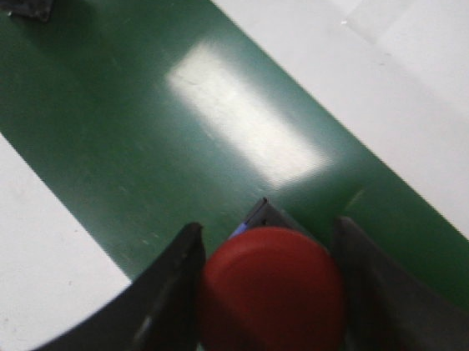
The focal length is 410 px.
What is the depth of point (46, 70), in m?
0.259
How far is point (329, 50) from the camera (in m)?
0.309
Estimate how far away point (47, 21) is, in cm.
26.3
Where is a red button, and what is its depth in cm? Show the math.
Position in the image: (271, 296)
Edge pixels: (199, 289), (343, 289)
Apparent size = 343 − 199 = 144 px
True size ≈ 2.8 cm
Depth = focal length × true size ÷ apparent size = 410 × 2.8 ÷ 144 = 8.0 cm
